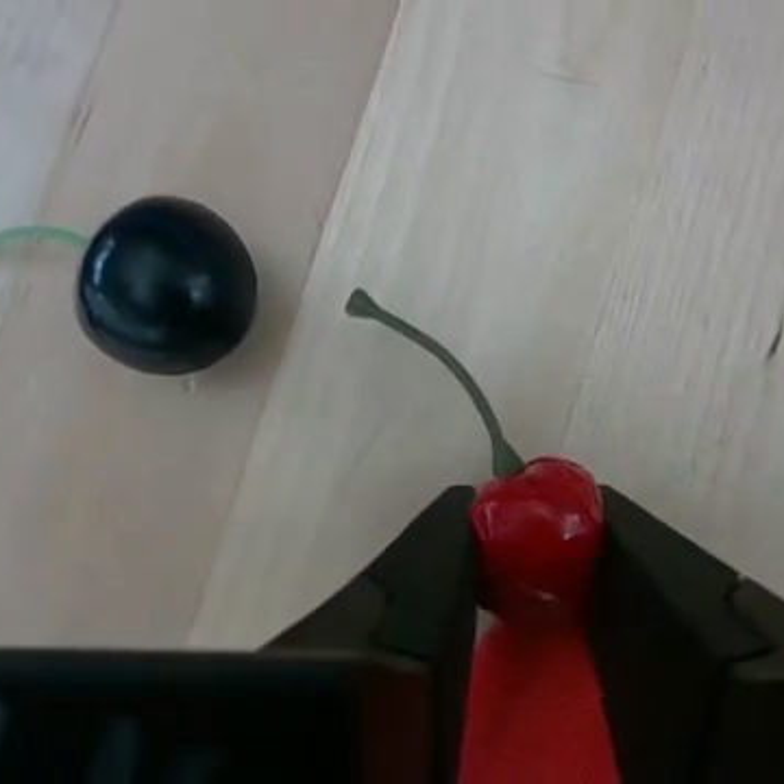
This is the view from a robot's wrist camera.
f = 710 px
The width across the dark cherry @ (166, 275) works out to 0.8 inches.
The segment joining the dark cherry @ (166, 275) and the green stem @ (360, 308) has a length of 1.0 inches.
